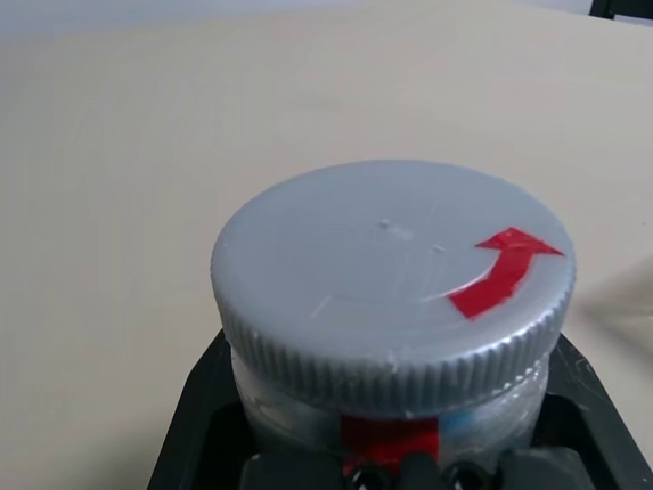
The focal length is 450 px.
will need to grip the grey cap, how wide is it
Measure in cm. Roughly is fine.
=> Around 5 cm.
Measure the red arrow at x=516, y=245 to the grey cap at x=386, y=290, straight line. Measure in cm. Roughly is fine.
=> Around 2 cm.
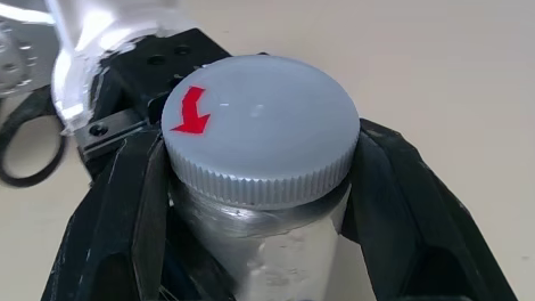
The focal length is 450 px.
Measure the grey cap at x=260, y=128 to the red arrow at x=195, y=124, straight line. Measure in cm. Roughly is fine.
=> Around 2 cm.
